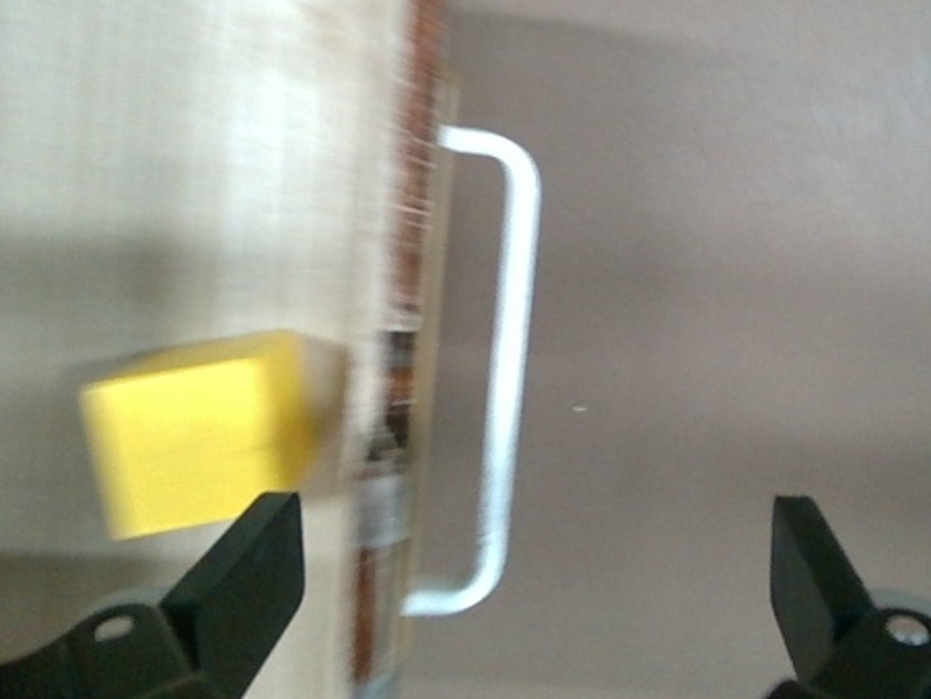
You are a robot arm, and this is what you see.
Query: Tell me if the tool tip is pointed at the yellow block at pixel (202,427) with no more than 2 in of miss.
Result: No
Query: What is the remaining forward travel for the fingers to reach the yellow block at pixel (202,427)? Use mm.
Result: ~74 mm
